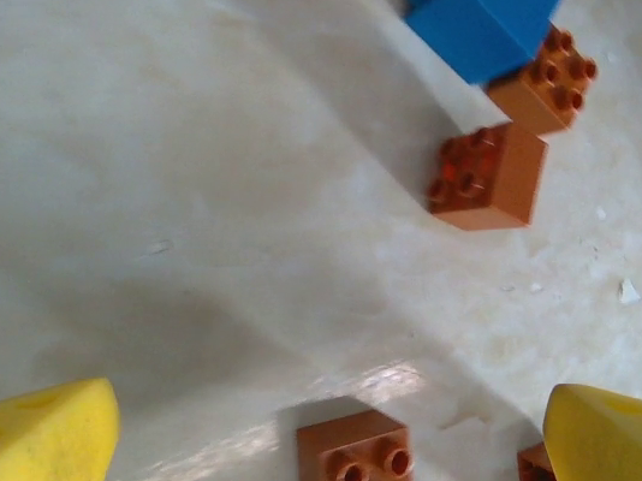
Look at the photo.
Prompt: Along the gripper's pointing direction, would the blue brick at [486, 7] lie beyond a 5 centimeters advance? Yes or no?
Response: Yes.

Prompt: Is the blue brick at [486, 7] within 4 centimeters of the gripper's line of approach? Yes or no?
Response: No.

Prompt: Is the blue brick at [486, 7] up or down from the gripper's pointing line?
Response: Up.

